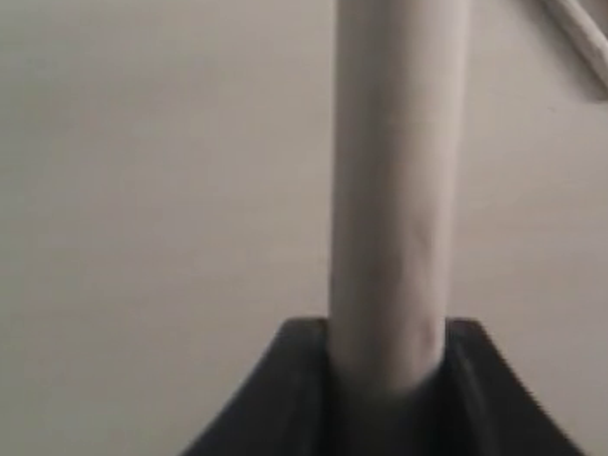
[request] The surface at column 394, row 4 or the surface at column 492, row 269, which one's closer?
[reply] It's the surface at column 394, row 4.
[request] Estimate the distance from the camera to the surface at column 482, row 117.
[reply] Maybe 16.1 inches.
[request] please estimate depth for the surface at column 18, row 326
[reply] Estimated at 14.8 inches.
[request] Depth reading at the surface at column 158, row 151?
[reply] Maybe 15.7 inches.
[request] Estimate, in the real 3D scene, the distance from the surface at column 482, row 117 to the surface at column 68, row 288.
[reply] About 8.1 inches, straight-line.
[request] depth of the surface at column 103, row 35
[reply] The depth is 16.4 inches.
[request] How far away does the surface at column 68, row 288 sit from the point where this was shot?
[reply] Roughly 15.0 inches from the viewpoint.
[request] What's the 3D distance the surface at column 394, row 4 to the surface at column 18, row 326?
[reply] Around 12.8 inches, point to point.
